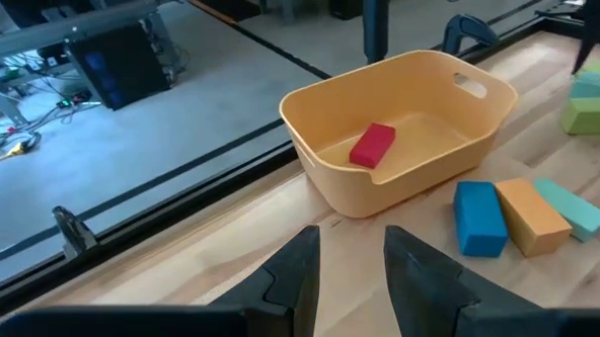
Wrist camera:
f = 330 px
Nudging the green block located at <594, 115> sideways with fingers on its left side in the camera's view: away from the gripper or toward the gripper?
away from the gripper
In the camera's view, should the gripper head right or left to get from the blue block located at <481, 232> to the green block located at <594, 115>?
right
Working right-to-left across the frame, which of the blue block located at <481, 232> and the red block located at <369, 150> gets handled last, the blue block located at <481, 232> or the red block located at <369, 150>?
the red block
Turn the image upside down: which of the blue block located at <481, 232> or the red block located at <369, 150> would now appear lower?
the red block
After mirroring the image left-to-right, which would appear higher, the orange block located at <538, 228> or the green block located at <594, 115>?
the green block
If a scanner read this picture from top to bottom, which of the red block located at <369, 150> or the blue block located at <481, 232> would get scanned first?
the red block
